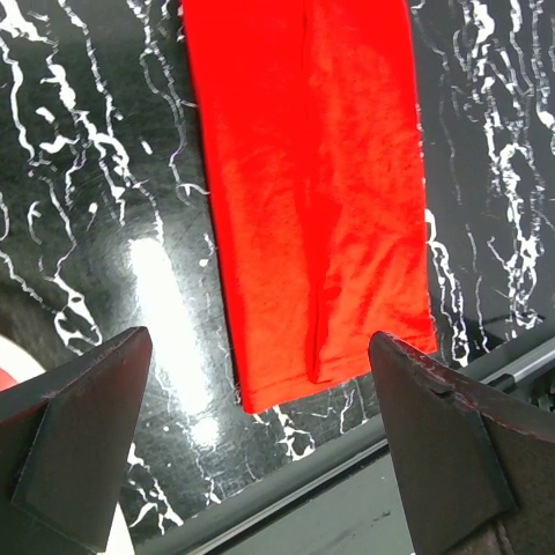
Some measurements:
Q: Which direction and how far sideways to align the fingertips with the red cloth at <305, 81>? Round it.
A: 3 centimeters to the right
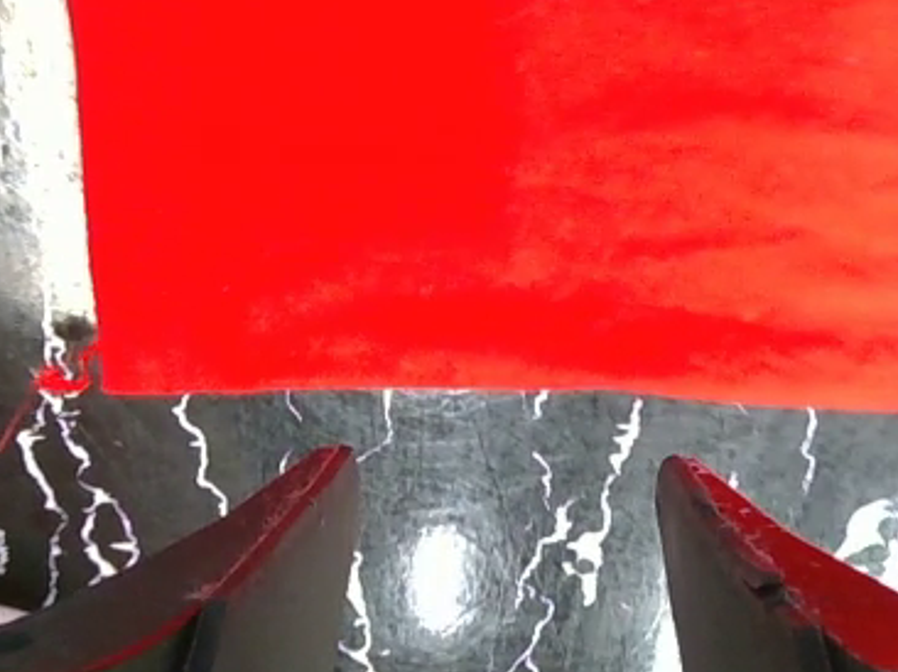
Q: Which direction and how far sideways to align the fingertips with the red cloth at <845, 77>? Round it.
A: 7 centimeters to the right
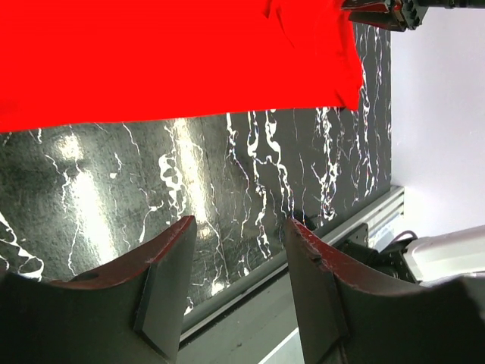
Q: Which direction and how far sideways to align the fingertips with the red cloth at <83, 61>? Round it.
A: 14 centimeters to the left
